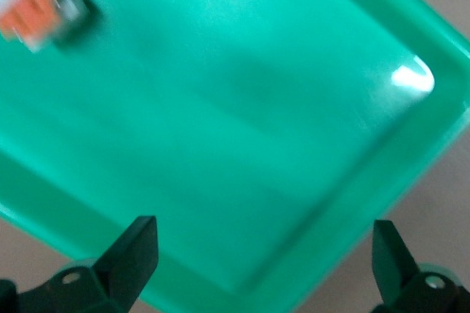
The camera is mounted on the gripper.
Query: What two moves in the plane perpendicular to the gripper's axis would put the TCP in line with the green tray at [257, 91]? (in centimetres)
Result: 0.9 to the left, then 6.3 up
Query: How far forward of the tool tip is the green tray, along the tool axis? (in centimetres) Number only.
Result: 7.0
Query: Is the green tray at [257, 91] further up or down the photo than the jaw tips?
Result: up
